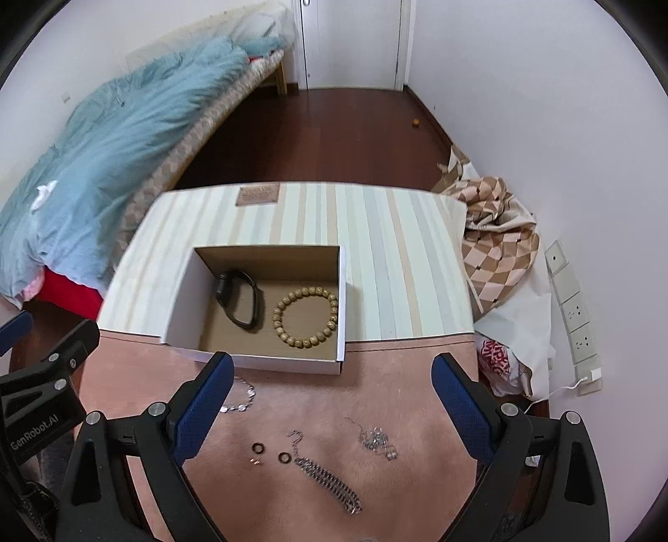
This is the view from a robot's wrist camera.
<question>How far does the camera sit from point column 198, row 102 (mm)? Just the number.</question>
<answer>588</answer>
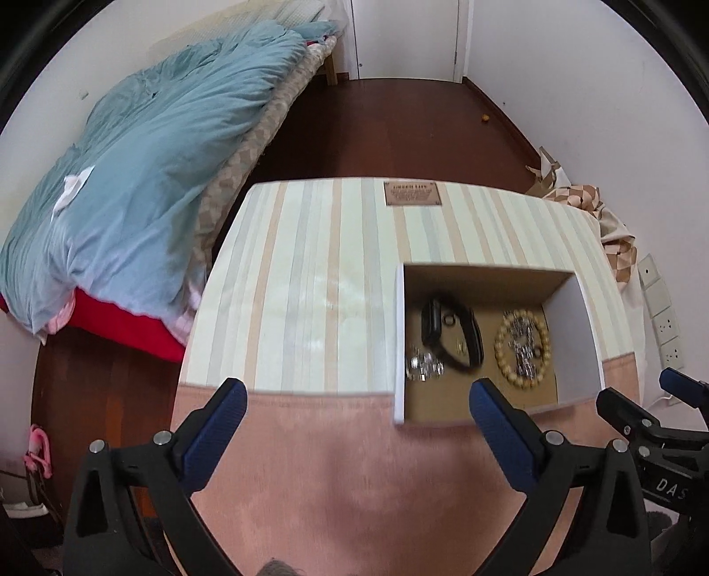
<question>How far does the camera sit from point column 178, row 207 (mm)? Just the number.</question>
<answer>286</answer>
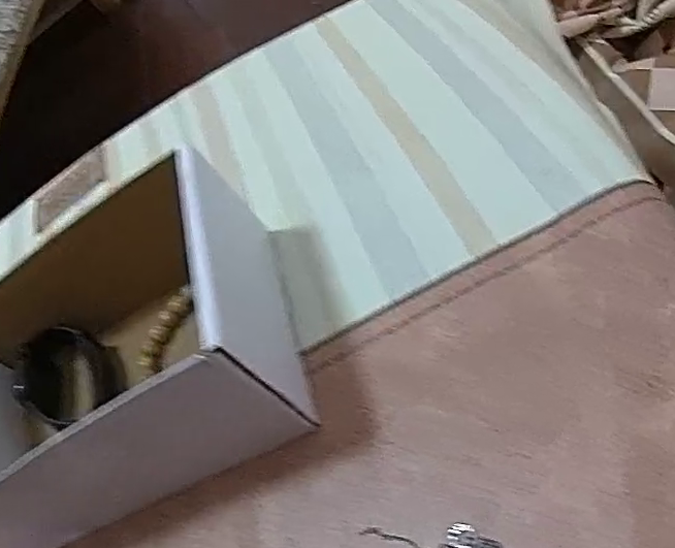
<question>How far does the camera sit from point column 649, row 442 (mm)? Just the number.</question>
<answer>187</answer>
